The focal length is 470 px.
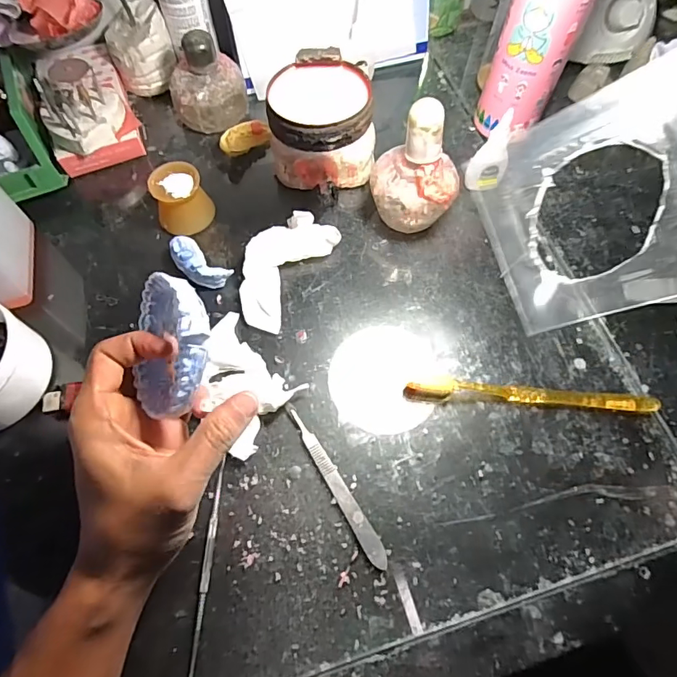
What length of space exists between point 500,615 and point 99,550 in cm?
24.8

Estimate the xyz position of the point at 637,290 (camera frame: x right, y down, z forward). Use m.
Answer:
(0.257, -0.042, 0.413)

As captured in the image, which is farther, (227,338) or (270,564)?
(227,338)

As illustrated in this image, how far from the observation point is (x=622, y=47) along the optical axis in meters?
0.507

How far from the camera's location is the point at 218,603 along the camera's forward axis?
0.317 meters

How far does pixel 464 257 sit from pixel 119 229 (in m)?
0.321

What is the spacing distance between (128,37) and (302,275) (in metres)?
0.310

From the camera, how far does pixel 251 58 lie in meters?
0.474

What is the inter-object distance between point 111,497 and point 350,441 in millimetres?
174

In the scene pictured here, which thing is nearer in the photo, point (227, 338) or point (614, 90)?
point (614, 90)

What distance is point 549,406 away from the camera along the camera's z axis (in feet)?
1.221

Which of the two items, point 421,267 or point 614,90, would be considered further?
point 421,267

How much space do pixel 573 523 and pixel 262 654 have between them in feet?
0.736

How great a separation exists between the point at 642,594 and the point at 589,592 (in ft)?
0.108

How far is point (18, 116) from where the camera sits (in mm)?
379

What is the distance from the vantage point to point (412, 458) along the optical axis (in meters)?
0.357

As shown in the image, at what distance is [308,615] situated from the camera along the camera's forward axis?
31.5cm

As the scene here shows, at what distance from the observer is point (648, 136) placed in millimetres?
268

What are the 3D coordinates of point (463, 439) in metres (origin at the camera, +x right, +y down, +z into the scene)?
(0.093, 0.075, 0.362)

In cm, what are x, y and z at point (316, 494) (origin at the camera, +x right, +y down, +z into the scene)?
(-1.6, 11.1, 34.4)

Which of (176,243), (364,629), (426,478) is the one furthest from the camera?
(176,243)

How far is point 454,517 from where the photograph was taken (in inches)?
13.41

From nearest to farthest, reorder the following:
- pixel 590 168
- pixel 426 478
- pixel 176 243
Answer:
1. pixel 426 478
2. pixel 176 243
3. pixel 590 168
